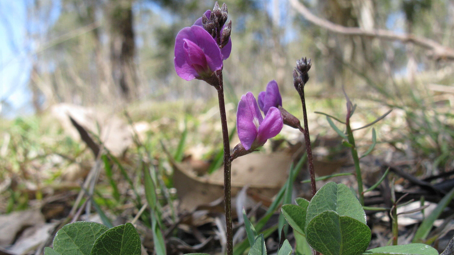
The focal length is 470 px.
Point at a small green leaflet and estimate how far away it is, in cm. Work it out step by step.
Position in the image: (404, 252)
Edges: (362, 253), (438, 254)
Size in pixels = sqrt((438 - 362)^2 + (254 - 253)^2) = 76 px
True size ≈ 1.6 cm
Distance from the camera = focal length * true size / size in pixels = 470 * 1.6 / 76 = 9.9 cm
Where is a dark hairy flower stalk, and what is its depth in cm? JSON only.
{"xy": [209, 69], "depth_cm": 10.1}
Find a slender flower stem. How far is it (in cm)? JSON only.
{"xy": [313, 191], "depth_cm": 11.3}
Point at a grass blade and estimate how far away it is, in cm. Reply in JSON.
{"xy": [435, 215], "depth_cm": 14.9}
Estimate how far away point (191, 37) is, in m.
0.101
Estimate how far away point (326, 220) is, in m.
0.091
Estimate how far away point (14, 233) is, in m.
0.210
